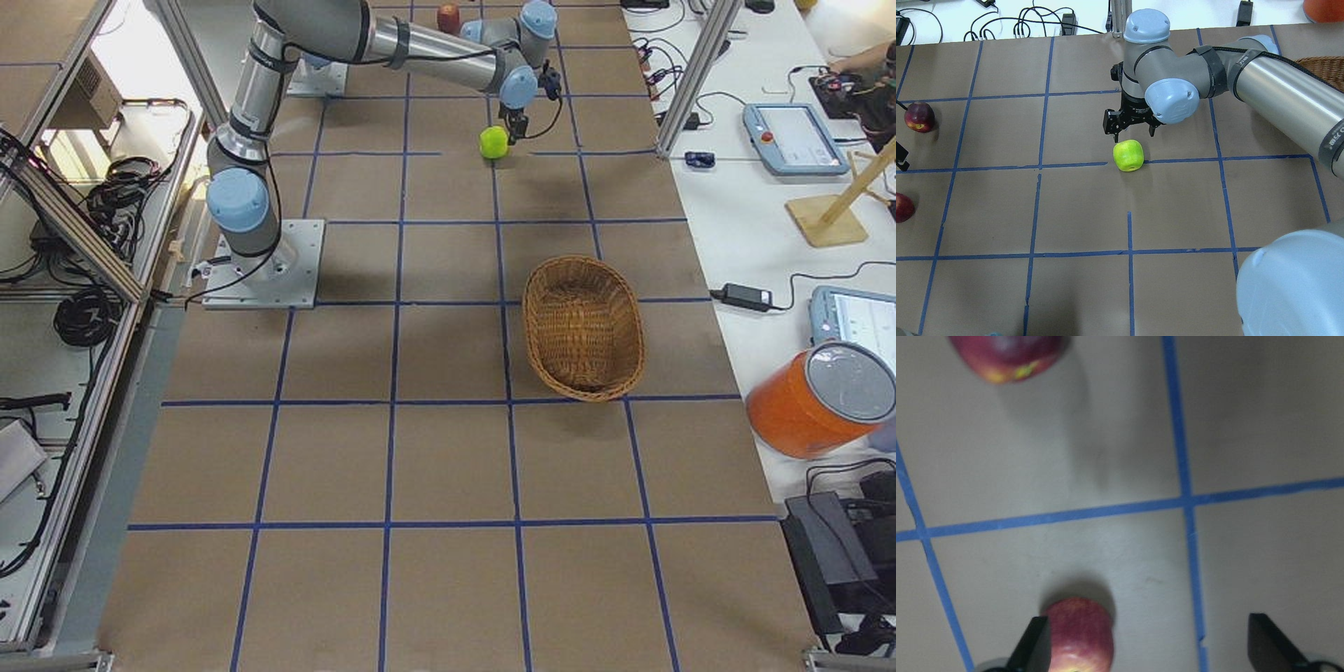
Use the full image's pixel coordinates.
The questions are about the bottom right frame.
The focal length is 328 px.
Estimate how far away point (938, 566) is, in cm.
31.4
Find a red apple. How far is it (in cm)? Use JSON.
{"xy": [1079, 633], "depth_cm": 27.7}
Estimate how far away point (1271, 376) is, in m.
0.265
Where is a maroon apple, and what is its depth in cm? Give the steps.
Location: (1008, 353)
Opposite edges: (962, 359), (1057, 359)
Apparent span = 1057 - 962 = 95 px
True span: about 6.2 cm
Distance from the camera = focal length * true span / apparent span = 328 * 6.2 / 95 = 21.4 cm
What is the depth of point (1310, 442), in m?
0.281
